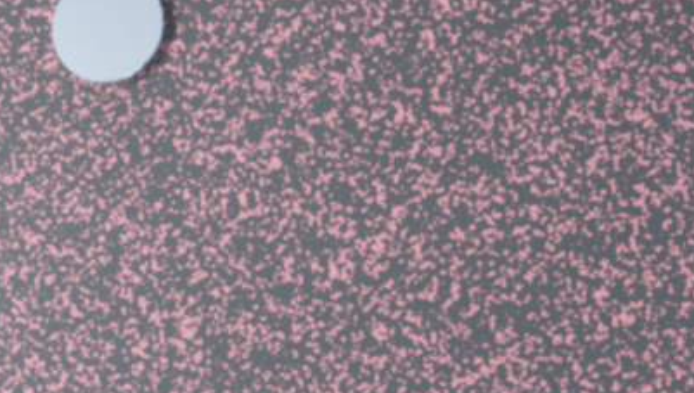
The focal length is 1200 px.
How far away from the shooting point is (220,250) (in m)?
0.23

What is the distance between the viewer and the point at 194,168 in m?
0.23

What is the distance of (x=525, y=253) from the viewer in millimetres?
222

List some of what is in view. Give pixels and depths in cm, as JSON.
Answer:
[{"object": "coin", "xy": [108, 26], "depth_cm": 23.9}]

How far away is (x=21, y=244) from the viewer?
0.774 feet

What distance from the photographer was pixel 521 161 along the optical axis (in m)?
0.23

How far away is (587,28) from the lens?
22.7cm

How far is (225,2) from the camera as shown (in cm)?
23.9
